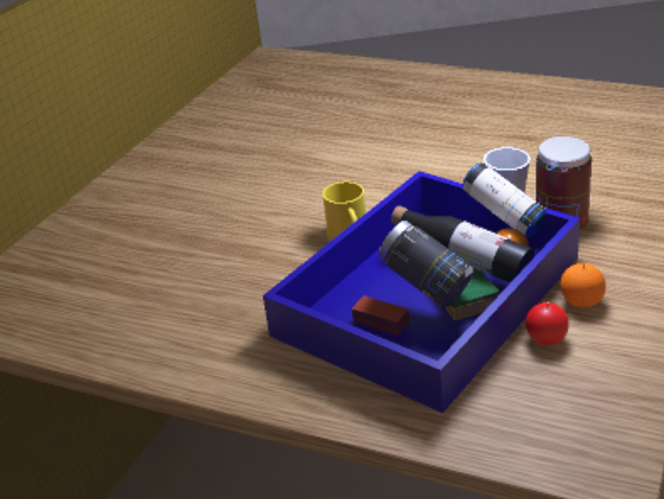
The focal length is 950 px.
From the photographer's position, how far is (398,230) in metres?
1.348

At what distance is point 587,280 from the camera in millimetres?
1346

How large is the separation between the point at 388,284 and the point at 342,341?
0.204 m

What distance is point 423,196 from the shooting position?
161.5 cm

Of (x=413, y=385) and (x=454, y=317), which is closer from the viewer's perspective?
(x=413, y=385)

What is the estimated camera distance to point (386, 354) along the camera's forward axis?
49.27 inches

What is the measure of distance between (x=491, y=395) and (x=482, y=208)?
38.9 centimetres

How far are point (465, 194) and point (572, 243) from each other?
0.201 meters

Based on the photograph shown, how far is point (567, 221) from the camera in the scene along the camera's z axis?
144.6 cm

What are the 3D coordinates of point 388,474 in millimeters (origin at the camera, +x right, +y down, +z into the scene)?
(121, 475, 2032)

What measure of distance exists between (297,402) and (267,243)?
0.389 m

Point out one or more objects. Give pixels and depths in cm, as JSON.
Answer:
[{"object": "bottle", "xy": [472, 243], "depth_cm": 140.0}, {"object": "block", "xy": [381, 316], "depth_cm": 137.4}, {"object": "can", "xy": [504, 199], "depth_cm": 143.5}, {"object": "mug", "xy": [342, 206], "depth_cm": 153.0}]

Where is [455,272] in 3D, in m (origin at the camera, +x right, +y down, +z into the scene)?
(0.172, 0.032, 1.315)

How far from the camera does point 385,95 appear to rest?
203.3 cm

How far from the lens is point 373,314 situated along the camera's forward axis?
137.9 cm

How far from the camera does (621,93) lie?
193.8cm

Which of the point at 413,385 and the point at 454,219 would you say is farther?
the point at 454,219
